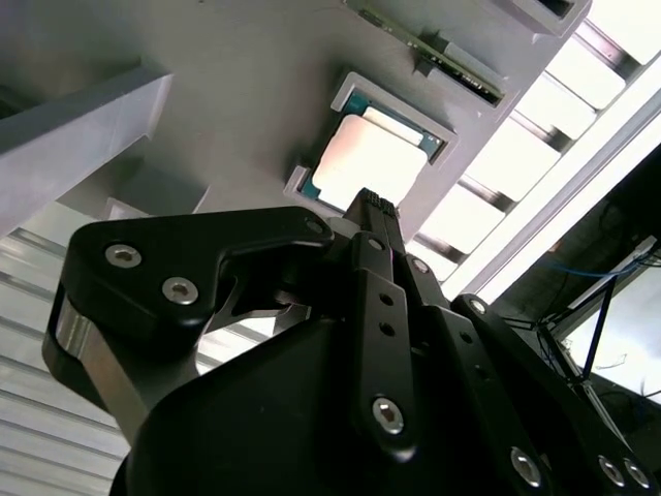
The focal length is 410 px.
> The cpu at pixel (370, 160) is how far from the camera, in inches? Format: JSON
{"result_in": 7.2}
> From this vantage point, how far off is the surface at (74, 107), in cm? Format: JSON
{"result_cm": 12.4}
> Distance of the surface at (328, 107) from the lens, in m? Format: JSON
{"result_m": 0.187}
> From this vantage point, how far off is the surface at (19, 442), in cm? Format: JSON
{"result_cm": 34.6}
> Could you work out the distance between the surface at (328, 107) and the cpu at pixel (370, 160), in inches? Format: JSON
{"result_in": 1.2}
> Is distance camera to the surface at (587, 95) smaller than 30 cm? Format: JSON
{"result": true}
